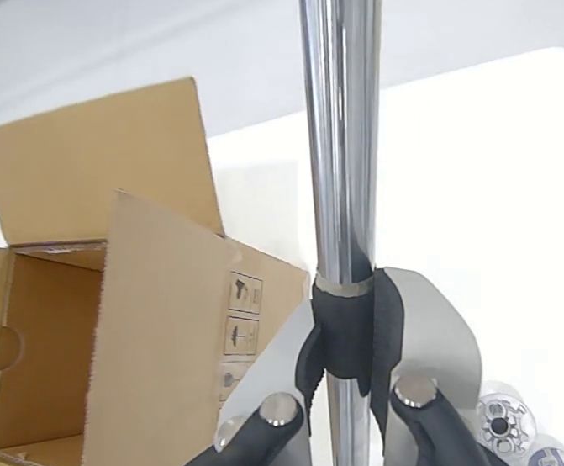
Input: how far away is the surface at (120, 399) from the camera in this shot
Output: 0.249 m
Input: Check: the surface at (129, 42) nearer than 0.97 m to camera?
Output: nope
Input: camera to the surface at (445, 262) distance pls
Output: 0.412 m
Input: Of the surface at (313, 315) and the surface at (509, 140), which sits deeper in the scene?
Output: the surface at (509, 140)
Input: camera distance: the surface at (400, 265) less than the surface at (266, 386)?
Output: nope
